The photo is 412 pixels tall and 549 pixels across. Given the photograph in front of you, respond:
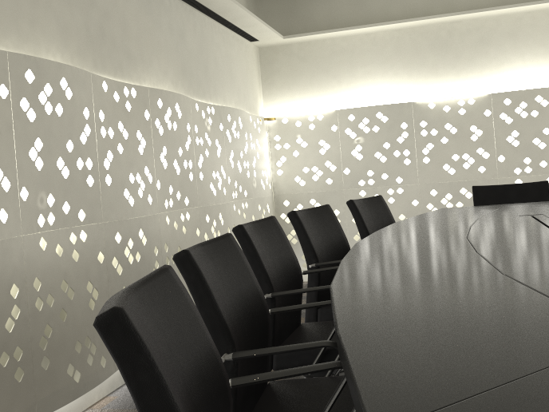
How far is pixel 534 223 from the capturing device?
8.36 ft

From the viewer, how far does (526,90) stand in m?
5.38

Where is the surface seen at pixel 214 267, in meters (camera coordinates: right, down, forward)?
(-0.14, 0.14, 1.61)

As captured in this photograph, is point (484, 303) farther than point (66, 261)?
No

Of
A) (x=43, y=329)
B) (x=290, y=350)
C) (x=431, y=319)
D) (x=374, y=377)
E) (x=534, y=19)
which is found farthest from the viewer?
(x=534, y=19)

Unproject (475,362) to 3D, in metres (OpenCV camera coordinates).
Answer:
(0.23, 0.18, 0.82)

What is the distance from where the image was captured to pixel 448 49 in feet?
18.5

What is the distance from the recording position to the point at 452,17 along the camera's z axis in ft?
18.0

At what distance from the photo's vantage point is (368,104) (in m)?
5.83

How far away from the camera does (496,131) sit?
547 cm

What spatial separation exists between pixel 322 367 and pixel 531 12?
5.02 metres

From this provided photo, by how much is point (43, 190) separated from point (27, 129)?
0.24 meters

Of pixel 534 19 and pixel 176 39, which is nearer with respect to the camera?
pixel 176 39

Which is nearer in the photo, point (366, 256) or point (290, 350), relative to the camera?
point (290, 350)

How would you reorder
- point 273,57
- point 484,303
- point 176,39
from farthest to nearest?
point 273,57
point 176,39
point 484,303

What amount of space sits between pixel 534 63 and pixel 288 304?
13.0ft

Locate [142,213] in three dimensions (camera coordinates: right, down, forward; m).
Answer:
(-0.64, 0.04, 3.39)

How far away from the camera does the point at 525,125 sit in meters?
5.41

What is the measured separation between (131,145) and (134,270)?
59 centimetres

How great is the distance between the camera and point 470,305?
115cm

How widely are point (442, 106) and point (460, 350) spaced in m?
4.91

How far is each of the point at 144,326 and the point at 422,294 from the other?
58cm

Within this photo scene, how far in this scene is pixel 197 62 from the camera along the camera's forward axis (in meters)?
4.52
